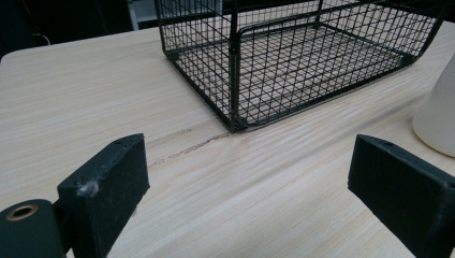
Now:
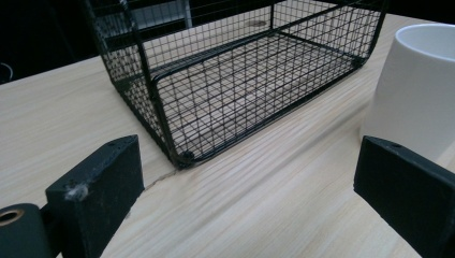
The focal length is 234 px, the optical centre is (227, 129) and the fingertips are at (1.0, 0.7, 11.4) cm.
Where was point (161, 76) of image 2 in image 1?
[246, 29]
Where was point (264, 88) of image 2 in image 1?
[312, 71]
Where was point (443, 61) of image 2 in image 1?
out of view
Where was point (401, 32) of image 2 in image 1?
out of view
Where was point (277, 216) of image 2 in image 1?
[330, 184]
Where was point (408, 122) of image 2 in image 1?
out of view
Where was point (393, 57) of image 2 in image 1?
out of view
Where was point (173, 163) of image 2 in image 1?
[227, 126]
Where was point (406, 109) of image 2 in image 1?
out of view
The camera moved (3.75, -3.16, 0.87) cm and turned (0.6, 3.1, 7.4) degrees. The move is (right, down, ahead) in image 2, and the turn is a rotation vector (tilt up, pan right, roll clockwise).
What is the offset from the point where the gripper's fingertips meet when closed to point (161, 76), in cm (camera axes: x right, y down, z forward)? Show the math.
Same point in image 1: (246, 29)
Lens distortion: small
Without the rotation = (246, 29) rotated by (-0.6, -3.1, -7.4) degrees = (220, 31)
Shift in x = 220 - 161 = 59 px
Pixels from centre = 220 - 227 = -7 px
Depth = (focal length * move right - pixels from centre * move ahead) / shift = (234 * 3.75 - (-7) * 0.87) / 59 = (877.5 - (-6.09)) / 59 = 883.59 / 59 = 15.0 cm
Right of the camera = (x - centre x) * depth / focal length = (161 - 227) * 15.0 / 234 = -4.2 cm
Down from the camera = (y - centre y) * depth / focal length = (76 - 129) * 15.0 / 234 = -3.4 cm
Offset = (right, down, depth) - fingertips = (-4.2, -3.4, 15.0) - (1.0, 0.7, 11.4) = (-5.2, -4.1, 3.6) cm
Would closing now pinch that exact spot? no
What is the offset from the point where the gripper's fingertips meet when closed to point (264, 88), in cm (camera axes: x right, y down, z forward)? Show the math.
Same point in image 1: (312, 71)
Lens distortion: small
Without the rotation = (312, 71) rotated by (-0.6, -3.1, -7.4) degrees = (290, 65)
Shift in x = 290 - 264 = 26 px
Pixels from centre = 290 - 227 = 63 px
Depth = (focal length * move right - pixels from centre * move ahead) / shift = (234 * 3.75 - 63 * 0.87) / 26 = (877.5 - 54.81) / 26 = 822.69 / 26 = 31.6 cm
Right of the camera = (x - centre x) * depth / focal length = (264 - 227) * 31.6 / 234 = 5.0 cm
Down from the camera = (y - centre y) * depth / focal length = (88 - 129) * 31.6 / 234 = -5.5 cm
Offset = (right, down, depth) - fingertips = (5.0, -5.5, 31.6) - (1.0, 0.7, 11.4) = (4.0, -6.2, 20.2) cm
Would closing now pinch that exact spot? no
